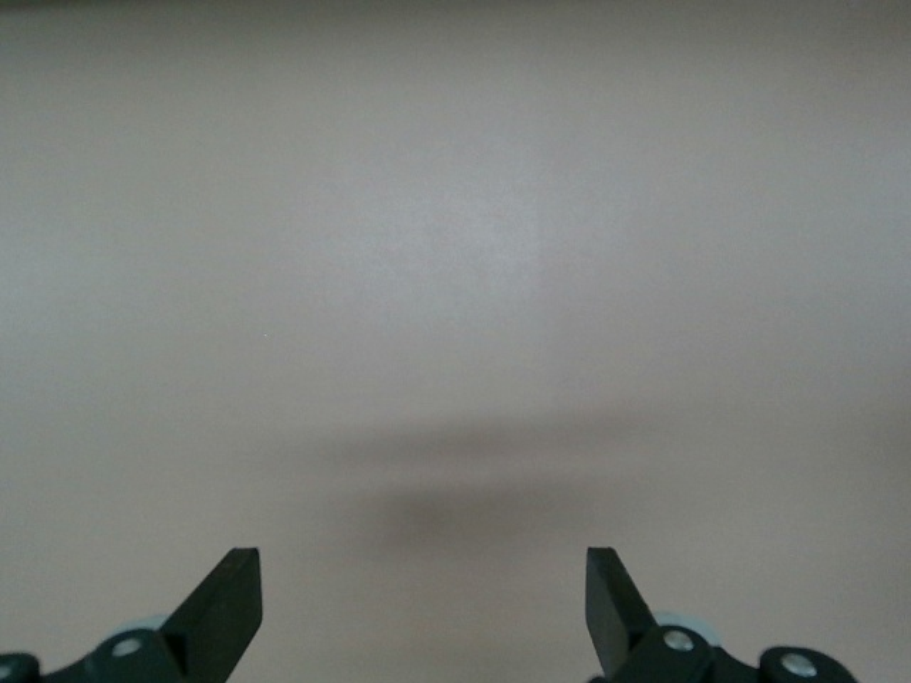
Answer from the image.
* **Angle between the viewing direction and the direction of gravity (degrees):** 3
